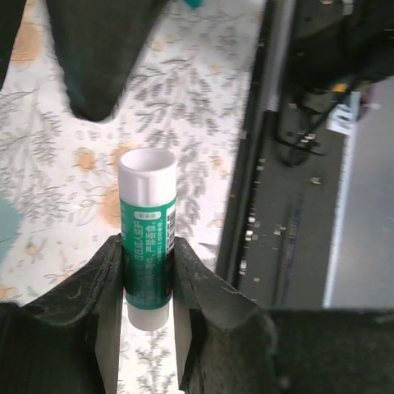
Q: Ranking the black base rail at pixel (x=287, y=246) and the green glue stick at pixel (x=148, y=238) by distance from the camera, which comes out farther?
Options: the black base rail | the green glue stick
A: the black base rail
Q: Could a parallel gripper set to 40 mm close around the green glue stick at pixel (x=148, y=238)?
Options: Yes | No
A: Yes
